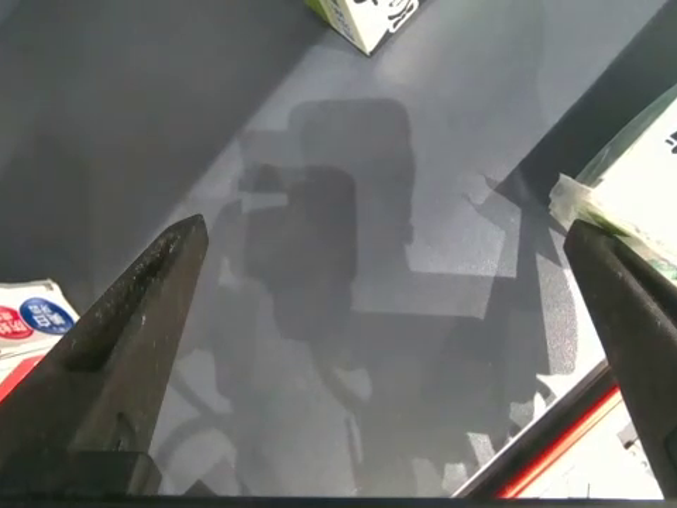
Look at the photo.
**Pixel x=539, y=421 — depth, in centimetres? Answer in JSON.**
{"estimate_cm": 14.2}

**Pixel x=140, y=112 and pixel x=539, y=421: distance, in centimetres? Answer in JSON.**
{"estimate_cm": 18.3}

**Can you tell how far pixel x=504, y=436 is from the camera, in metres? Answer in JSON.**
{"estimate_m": 0.144}

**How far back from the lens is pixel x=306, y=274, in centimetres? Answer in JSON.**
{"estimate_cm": 16.4}

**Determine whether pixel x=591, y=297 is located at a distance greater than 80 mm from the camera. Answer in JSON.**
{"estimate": true}

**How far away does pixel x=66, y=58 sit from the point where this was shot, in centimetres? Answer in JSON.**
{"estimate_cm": 19.0}

